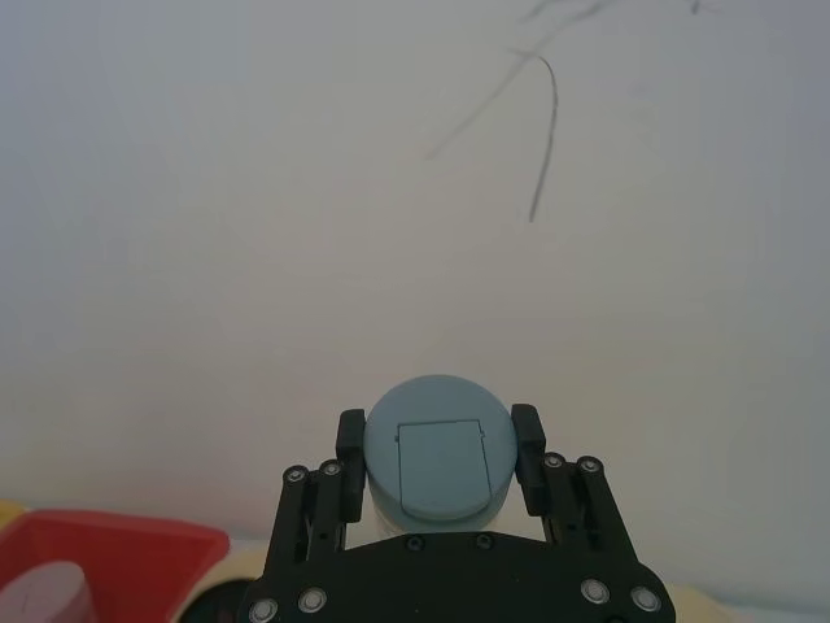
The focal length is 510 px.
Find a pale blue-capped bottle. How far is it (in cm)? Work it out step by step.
Location: (433, 448)
Edge pixels: (363, 452), (516, 452)
Apparent size = 516 - 363 = 153 px
Real size ~ 4.4 cm
Distance from the camera = focal length * real size / apparent size = 510 * 4.4 / 153 = 14.7 cm
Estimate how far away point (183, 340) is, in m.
0.436
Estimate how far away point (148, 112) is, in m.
0.385
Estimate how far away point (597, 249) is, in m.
0.367
